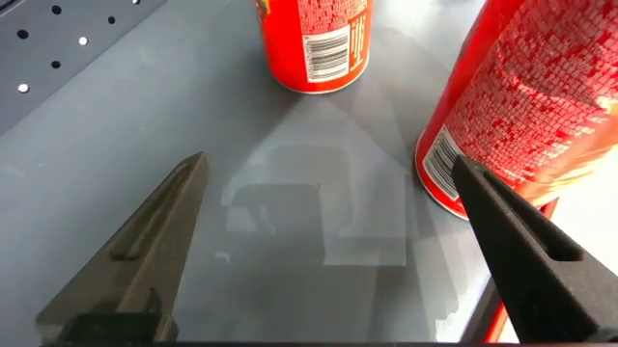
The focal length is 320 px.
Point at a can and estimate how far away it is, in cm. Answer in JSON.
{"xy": [316, 30], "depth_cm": 15.9}
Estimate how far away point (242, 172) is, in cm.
18.2
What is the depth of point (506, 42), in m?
0.094
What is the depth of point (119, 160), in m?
0.194
